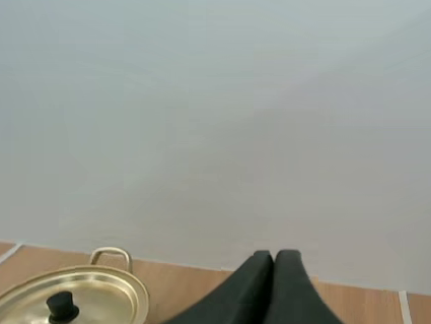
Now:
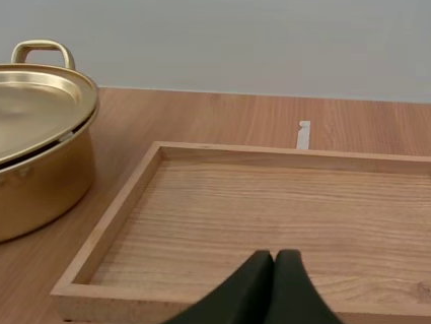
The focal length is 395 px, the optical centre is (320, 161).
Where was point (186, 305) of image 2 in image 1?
out of view
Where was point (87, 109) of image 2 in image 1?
[142, 321]
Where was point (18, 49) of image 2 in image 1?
[95, 253]
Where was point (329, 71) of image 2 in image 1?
[316, 263]
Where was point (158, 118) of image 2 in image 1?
[183, 296]
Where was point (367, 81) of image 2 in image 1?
[345, 272]
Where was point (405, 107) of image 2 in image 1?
[374, 294]
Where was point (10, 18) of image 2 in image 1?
[87, 211]
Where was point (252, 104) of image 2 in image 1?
hidden
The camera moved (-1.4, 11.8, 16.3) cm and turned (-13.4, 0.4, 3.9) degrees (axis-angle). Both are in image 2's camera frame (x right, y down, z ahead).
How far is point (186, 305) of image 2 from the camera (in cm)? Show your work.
In image 1: out of view, so can't triangulate
Depth ≈ 22.0 cm
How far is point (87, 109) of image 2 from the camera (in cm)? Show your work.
In image 1: (142, 321)
Lens distortion: small
With the camera's turn undone = (142, 321) rotated by (13.4, -0.4, -3.9) degrees = (158, 232)
Shift in y = 232 - 109 = 123 px
Pixels from centre = 232 - 161 = 71 px
Depth = (focal length * move down - pixels from centre * move ahead) / shift = (395 * 11.8 - 71 * 16.3) / 123 = (4661 - 1157.3) / 123 = 3503.7 / 123 = 28.5 cm
